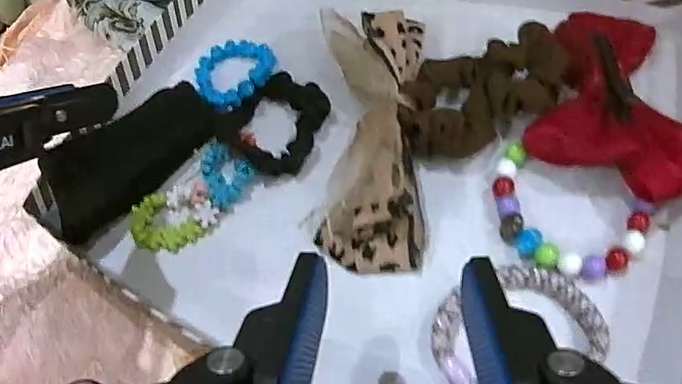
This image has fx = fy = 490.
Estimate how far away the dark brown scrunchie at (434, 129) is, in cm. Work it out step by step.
Real size ≈ 7.6 cm
Opposite edges: (402, 124), (566, 64)
Size in pixels = √((566 - 402)² + (124 - 64)²) = 175 px
Depth = focal length × real size / size in pixels = 490 × 7.6 / 175 = 21.3 cm
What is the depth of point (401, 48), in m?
0.23
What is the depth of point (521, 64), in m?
0.21
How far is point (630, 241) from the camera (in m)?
0.17
